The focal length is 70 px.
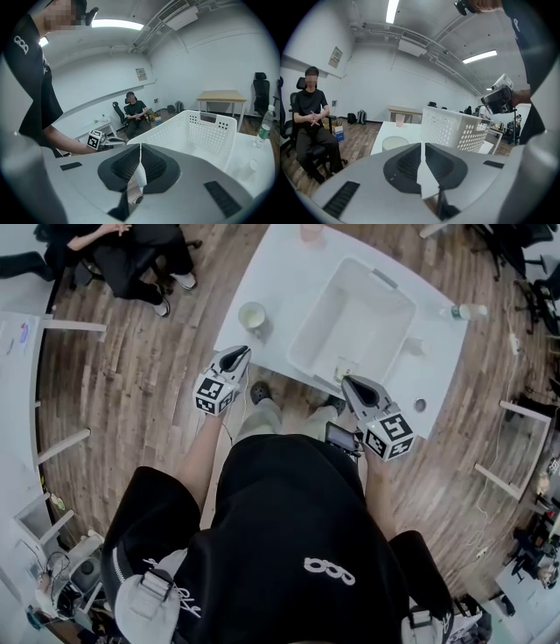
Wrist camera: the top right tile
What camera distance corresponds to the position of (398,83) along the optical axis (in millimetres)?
2325

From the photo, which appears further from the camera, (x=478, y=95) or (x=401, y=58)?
(x=478, y=95)

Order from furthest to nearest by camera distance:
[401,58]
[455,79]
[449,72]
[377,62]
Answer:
[455,79] > [449,72] > [401,58] > [377,62]

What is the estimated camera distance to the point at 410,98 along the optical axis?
2.647 meters

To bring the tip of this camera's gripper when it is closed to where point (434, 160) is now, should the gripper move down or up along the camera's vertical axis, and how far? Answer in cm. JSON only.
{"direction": "down", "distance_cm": 2.1}

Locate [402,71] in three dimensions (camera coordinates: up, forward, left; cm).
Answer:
(157.2, 228.9, 74.6)

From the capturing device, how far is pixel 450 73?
3228mm

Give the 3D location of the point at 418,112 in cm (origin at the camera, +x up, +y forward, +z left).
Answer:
(-1.3, 195.2, 8.8)

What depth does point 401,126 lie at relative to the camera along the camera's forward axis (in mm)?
558

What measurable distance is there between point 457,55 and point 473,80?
2.510 meters

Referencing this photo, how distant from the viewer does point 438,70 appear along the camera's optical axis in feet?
9.615

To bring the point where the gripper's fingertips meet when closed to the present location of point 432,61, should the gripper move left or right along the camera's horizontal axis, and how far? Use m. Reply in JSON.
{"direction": "right", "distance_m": 0.460}

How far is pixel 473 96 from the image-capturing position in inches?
185.14

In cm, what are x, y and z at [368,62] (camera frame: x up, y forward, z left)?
(179.1, 167.8, 194.2)

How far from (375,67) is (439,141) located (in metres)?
2.944

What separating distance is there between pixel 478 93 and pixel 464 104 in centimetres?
156.0

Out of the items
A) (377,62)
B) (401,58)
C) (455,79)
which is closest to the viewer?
(377,62)

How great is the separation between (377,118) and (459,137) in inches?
107.67

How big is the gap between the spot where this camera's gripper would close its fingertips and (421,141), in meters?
0.314

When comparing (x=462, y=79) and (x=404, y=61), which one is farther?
(x=462, y=79)

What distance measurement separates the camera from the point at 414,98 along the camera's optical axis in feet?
8.858

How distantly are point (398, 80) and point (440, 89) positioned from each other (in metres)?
2.047

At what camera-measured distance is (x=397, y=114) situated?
532 millimetres

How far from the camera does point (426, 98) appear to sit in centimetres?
291.3

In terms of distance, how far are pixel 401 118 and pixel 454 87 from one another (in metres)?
3.936

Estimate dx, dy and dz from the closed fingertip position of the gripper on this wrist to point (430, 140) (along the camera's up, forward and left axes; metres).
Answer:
(-0.088, 0.196, -0.033)

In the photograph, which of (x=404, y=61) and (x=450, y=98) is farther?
(x=450, y=98)
